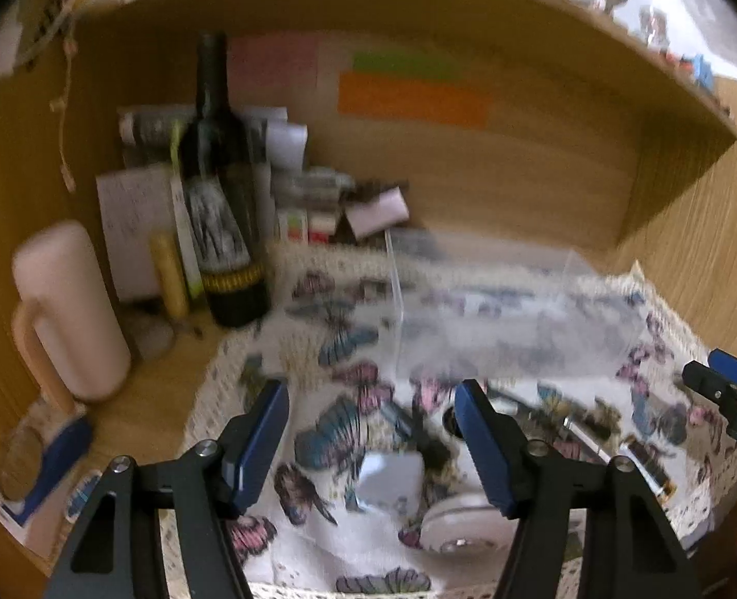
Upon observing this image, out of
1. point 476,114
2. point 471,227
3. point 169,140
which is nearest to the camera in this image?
point 169,140

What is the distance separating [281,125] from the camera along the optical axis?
0.874 ft

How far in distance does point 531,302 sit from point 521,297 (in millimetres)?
15

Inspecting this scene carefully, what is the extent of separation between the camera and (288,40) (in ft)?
0.98

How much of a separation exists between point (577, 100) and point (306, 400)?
1.776 ft

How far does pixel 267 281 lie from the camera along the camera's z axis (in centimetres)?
35.7

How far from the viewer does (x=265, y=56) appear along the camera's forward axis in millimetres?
310

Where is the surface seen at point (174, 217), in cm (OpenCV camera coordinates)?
(-20.6, -8.7, 28.2)

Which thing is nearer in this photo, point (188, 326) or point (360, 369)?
point (360, 369)

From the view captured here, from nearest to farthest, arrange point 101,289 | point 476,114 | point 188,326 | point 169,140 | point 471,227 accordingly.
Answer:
point 101,289 < point 169,140 < point 188,326 < point 476,114 < point 471,227

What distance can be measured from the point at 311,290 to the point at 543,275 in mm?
330

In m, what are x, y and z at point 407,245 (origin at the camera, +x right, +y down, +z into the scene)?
(0.044, -0.062, 0.357)

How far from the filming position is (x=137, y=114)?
0.22 metres

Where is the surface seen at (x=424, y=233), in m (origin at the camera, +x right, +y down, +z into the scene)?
(0.063, -0.074, 0.348)

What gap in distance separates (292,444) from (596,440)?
0.798ft

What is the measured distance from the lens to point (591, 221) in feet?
1.47

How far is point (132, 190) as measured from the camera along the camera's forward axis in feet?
0.81

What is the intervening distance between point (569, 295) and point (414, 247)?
0.23 meters

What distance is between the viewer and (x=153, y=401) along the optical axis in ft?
0.73

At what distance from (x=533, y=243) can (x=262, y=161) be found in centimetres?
43.0

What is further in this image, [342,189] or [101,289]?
[342,189]

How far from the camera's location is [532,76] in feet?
1.06

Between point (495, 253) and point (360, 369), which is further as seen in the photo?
point (495, 253)
